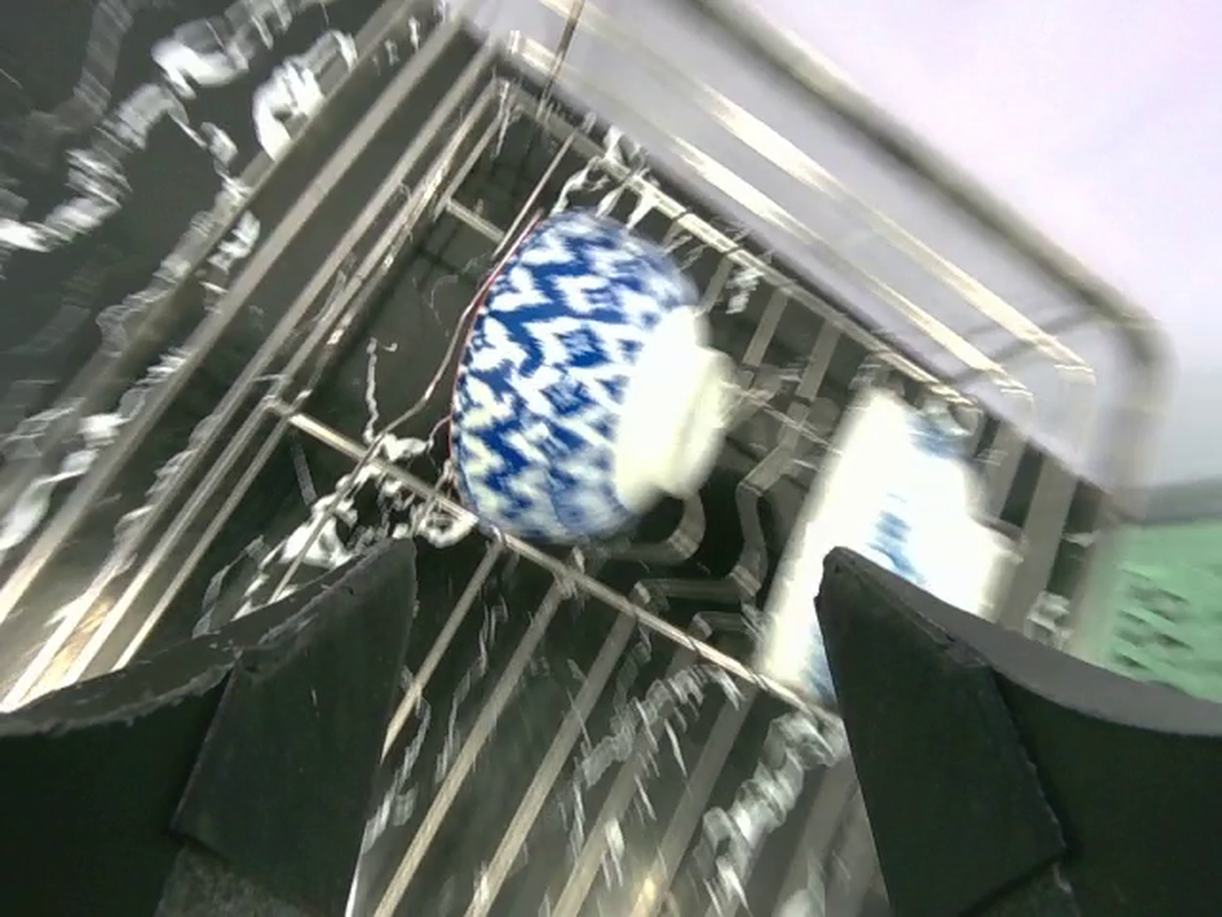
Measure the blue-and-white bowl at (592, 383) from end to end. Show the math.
Actual span ≈ 10.7 cm
Edge pixels: (570, 542), (614, 222)
Span in the image = √((614 − 570)² + (542 − 222)²) = 323 px
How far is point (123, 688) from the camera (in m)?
0.080
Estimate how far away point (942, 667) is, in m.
0.093
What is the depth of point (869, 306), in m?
0.393
